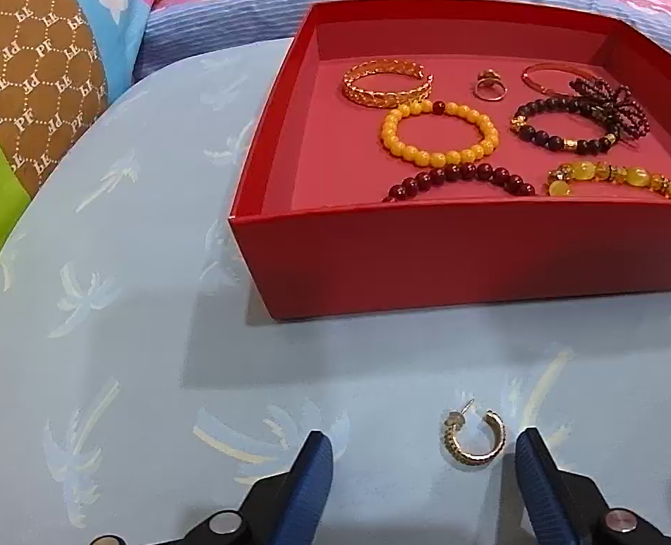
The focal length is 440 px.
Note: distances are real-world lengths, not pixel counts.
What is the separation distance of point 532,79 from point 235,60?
0.24 meters

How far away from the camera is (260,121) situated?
15.2 cm

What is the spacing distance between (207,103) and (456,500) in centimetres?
29.1

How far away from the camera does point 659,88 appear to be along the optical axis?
21.5 cm

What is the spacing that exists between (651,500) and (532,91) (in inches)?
9.95

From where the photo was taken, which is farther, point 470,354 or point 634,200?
point 470,354

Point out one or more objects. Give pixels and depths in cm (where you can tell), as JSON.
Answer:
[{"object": "red tray", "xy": [528, 252], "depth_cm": 12.3}, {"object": "gold hoop earring", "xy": [473, 438]}, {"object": "counter", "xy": [125, 361], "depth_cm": 15.4}]

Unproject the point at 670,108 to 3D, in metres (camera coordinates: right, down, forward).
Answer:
(0.209, -0.118, 0.206)

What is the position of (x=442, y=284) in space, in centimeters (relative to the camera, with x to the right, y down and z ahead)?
(3.4, 0.4, 13.7)

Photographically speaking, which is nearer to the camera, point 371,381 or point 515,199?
point 515,199

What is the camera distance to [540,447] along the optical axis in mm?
93

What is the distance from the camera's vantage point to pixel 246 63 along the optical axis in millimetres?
334

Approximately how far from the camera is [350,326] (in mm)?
149

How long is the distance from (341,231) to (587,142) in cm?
16.2

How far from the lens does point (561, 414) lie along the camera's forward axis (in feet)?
0.38

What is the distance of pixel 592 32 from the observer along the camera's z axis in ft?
0.85

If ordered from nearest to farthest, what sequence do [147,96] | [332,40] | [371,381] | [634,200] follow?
1. [634,200]
2. [371,381]
3. [332,40]
4. [147,96]

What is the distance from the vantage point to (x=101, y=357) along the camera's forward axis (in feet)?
0.51
